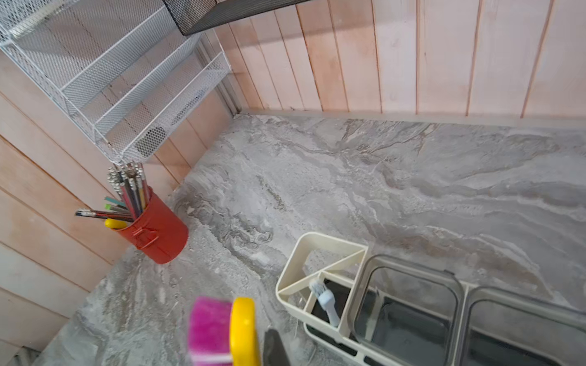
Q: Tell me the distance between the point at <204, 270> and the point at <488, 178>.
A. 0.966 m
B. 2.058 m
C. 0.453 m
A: C
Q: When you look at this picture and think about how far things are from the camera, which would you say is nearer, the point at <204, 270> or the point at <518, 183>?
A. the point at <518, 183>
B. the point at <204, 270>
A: A
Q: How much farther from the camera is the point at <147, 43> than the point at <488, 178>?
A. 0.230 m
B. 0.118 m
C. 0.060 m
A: B
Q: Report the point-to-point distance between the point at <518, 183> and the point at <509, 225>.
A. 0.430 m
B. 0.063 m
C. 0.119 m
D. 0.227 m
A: B
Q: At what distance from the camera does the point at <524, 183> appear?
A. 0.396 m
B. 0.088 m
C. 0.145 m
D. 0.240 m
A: A
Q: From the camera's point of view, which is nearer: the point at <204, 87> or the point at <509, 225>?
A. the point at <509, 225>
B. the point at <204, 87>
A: A
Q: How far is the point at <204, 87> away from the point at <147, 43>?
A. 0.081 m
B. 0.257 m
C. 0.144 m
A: C
